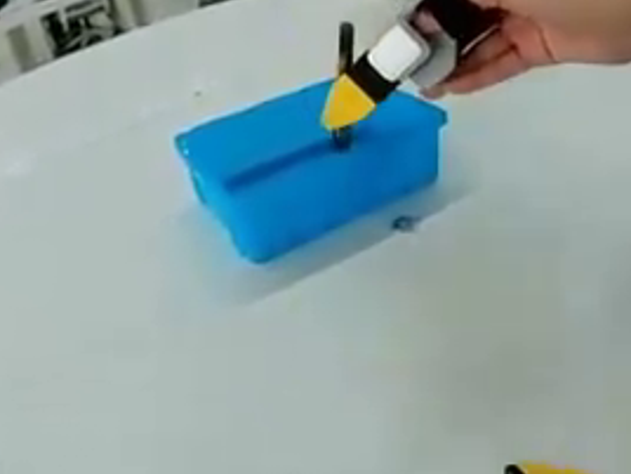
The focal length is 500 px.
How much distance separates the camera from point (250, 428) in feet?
0.731

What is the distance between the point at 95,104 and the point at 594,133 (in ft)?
1.983

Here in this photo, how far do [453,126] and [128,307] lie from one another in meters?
0.307

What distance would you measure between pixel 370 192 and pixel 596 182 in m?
0.177

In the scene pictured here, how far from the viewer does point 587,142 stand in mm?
378

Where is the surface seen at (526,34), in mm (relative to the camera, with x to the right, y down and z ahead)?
(121, -110, 244)

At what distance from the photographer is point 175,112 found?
1.777 feet

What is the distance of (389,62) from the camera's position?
249mm

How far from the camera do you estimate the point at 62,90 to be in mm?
708

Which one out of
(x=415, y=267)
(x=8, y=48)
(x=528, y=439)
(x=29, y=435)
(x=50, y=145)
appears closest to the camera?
(x=528, y=439)

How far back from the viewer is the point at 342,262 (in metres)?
0.306

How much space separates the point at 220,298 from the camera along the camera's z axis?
0.967ft

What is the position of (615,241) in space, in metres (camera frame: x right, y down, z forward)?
(0.197, 0.005, 0.283)

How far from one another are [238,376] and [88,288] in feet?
0.463

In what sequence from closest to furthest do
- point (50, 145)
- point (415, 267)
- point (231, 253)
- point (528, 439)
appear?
1. point (528, 439)
2. point (415, 267)
3. point (231, 253)
4. point (50, 145)

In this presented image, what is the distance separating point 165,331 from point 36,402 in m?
0.090

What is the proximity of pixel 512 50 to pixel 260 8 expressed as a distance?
770 millimetres

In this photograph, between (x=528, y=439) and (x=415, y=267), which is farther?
(x=415, y=267)

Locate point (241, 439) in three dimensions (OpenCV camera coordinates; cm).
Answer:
(-3.3, 9.5, 21.8)

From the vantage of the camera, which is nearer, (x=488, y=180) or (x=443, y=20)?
(x=443, y=20)

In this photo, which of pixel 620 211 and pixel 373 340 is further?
pixel 620 211

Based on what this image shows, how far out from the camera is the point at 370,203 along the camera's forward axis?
337mm

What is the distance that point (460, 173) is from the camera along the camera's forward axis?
36.5 cm
